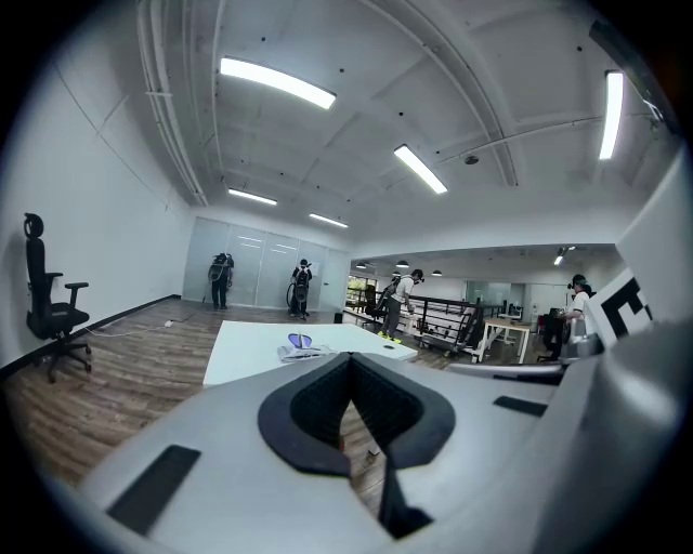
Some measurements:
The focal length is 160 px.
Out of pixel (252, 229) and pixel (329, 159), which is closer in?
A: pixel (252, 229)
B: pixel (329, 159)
B
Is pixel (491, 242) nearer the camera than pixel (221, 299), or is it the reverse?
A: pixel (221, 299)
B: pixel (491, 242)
B
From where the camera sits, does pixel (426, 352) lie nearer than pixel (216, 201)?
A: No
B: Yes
B
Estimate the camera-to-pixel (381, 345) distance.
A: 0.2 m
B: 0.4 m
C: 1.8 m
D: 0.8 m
D
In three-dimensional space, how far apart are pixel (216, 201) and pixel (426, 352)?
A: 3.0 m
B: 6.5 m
B
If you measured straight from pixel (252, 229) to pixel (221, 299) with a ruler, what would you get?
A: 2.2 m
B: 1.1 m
A
